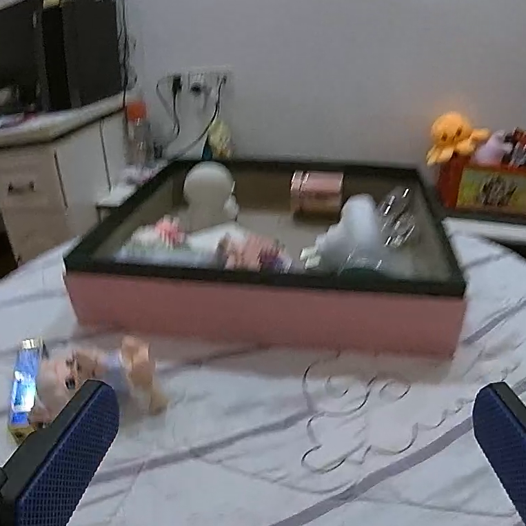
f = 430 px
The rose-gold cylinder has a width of 0.05 m.
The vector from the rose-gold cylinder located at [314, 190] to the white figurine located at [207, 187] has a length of 0.11 m.
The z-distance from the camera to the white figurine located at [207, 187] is 0.37 m.
